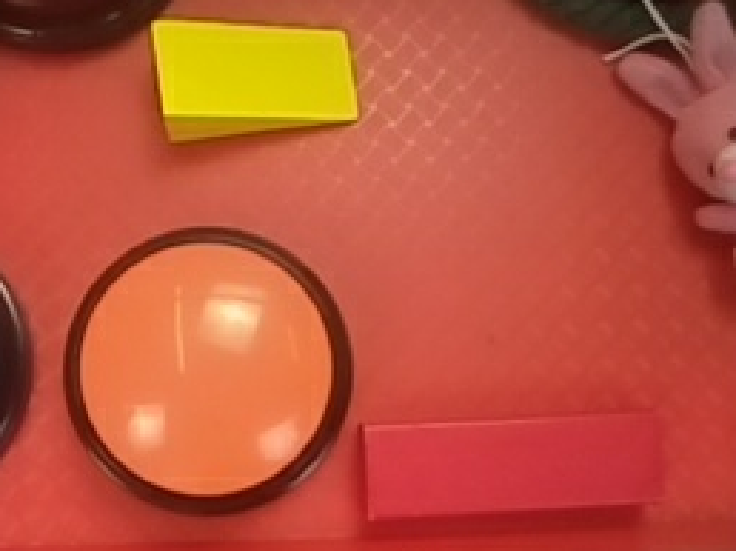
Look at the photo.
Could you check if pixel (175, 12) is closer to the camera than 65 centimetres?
yes

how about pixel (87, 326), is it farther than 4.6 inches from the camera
yes

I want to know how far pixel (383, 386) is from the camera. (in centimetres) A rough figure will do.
29 centimetres

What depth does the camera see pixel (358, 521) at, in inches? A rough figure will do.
11 inches

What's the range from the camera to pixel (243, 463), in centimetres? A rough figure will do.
26 centimetres

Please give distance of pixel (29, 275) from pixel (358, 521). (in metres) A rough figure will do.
0.13 metres

